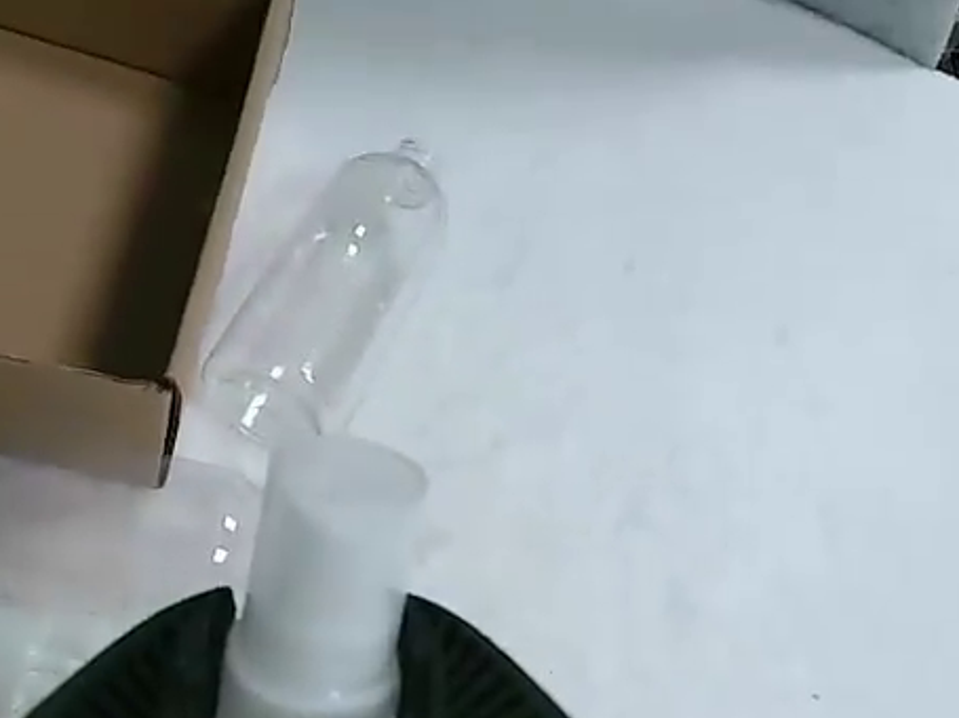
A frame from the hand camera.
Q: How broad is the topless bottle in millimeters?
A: around 39 mm
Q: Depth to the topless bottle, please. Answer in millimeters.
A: around 292 mm
